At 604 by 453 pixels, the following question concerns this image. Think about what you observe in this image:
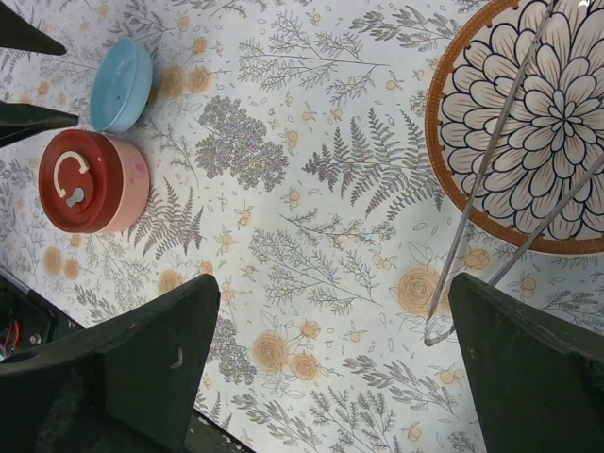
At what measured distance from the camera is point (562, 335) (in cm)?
8.2

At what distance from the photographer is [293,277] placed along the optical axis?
41.4cm

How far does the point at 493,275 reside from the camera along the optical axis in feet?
1.07

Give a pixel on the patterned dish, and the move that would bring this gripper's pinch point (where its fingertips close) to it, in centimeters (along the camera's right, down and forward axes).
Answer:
(437, 113), offset (9.6, -11.0, 16.9)

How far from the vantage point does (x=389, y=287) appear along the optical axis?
0.37 meters

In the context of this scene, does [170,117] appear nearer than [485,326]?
No

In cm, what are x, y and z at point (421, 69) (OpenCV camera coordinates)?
(10.6, -14.0, 35.5)

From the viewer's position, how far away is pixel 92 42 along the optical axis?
1.806ft

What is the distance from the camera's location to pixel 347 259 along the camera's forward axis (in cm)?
38.7

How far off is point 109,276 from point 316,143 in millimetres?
323

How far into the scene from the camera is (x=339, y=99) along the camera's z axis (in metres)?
0.39

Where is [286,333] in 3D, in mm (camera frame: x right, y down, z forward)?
(-15, 109, 418)

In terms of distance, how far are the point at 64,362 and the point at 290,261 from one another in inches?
13.57

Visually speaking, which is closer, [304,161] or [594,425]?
[594,425]

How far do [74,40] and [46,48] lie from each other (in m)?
0.19

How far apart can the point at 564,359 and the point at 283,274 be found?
13.99 inches

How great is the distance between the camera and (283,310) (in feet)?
1.37
